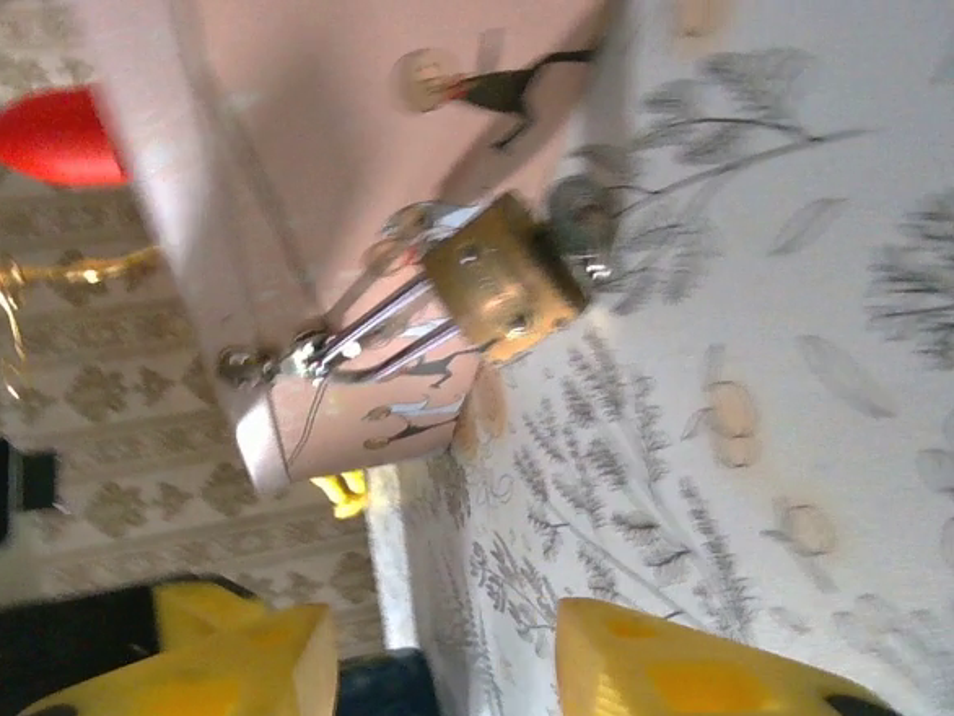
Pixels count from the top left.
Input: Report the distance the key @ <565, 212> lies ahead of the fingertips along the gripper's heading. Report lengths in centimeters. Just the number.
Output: 7
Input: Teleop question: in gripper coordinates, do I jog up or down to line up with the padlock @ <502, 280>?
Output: up
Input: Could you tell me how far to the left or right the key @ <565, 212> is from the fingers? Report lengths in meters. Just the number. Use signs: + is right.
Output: 0.03
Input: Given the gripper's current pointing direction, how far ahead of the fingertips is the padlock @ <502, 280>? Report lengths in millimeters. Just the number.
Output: 59
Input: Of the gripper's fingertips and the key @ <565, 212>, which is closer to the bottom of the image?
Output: the gripper's fingertips
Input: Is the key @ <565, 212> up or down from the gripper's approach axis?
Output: up
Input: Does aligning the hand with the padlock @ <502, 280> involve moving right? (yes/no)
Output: yes
